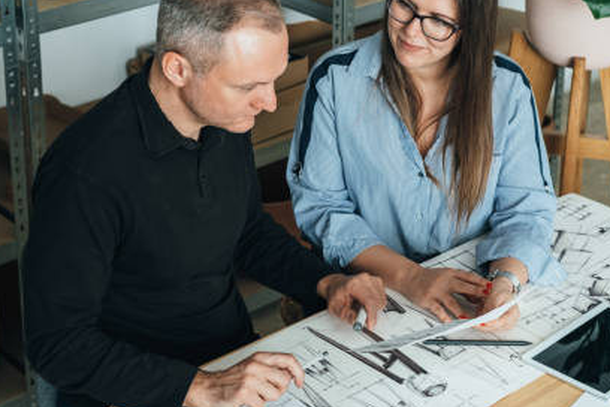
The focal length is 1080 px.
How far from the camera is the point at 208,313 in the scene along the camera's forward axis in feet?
6.02

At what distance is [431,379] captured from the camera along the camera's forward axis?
161 cm

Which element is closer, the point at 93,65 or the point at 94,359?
the point at 94,359

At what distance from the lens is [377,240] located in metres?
2.10

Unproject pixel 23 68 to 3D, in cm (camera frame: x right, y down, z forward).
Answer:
(-59, -28, 226)

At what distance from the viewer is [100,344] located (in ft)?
5.14

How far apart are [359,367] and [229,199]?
14.3 inches

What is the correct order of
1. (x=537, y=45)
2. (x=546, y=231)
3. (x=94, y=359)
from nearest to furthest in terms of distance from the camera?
(x=94, y=359), (x=546, y=231), (x=537, y=45)

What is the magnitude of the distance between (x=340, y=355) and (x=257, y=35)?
1.66 ft

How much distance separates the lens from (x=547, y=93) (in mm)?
2794

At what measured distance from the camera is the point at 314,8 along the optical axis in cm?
294

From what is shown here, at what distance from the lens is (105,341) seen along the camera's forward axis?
1.58 metres

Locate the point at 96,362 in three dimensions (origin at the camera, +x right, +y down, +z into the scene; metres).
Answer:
(-0.30, 0.23, 1.55)

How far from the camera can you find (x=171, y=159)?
1.67 m

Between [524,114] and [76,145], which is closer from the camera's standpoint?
[76,145]

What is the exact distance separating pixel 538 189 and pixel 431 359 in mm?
587

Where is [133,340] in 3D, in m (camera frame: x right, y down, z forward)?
(-0.28, 0.22, 1.77)

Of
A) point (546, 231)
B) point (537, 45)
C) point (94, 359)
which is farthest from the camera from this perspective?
point (537, 45)

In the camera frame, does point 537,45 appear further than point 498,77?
Yes

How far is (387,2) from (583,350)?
0.76 m

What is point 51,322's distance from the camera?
1.53m

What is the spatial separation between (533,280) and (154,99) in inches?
29.2

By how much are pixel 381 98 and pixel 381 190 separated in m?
0.18
